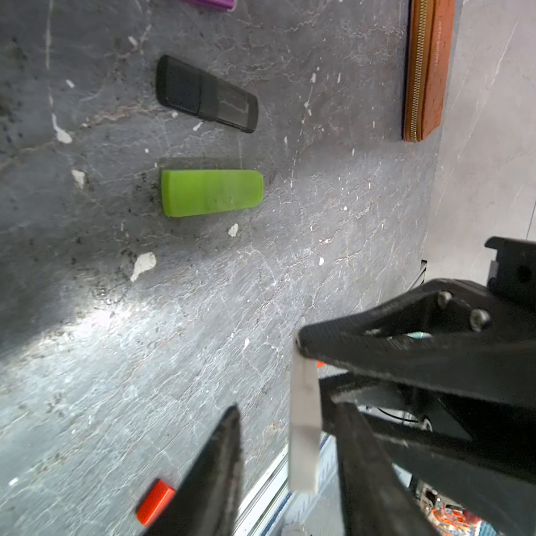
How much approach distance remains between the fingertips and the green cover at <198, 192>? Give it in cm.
7 centimetres.
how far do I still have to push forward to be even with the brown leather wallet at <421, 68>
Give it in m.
Roughly 0.32 metres.
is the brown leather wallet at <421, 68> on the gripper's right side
Yes
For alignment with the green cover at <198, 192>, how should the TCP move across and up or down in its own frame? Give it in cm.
Go 4 centimetres left and 5 centimetres up.
